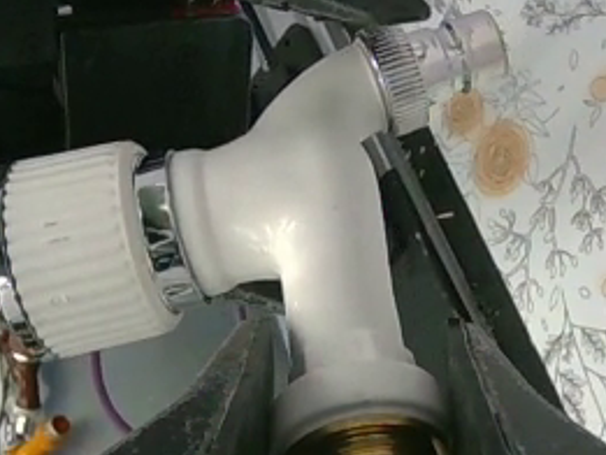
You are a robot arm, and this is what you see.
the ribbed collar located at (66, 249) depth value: 15.7 cm
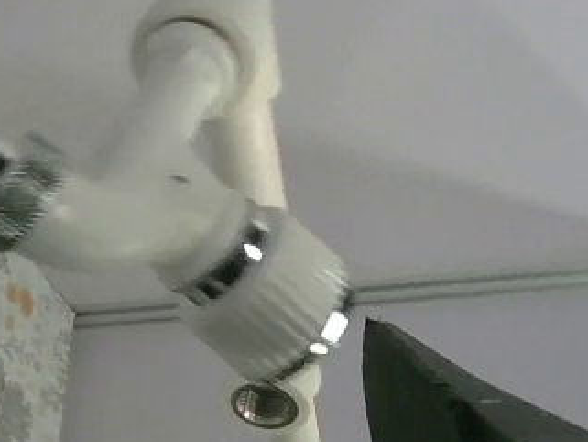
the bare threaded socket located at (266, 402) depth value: 29.3 cm
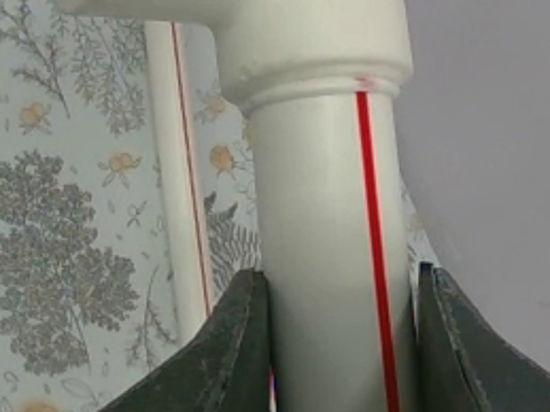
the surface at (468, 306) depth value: 12.0 cm
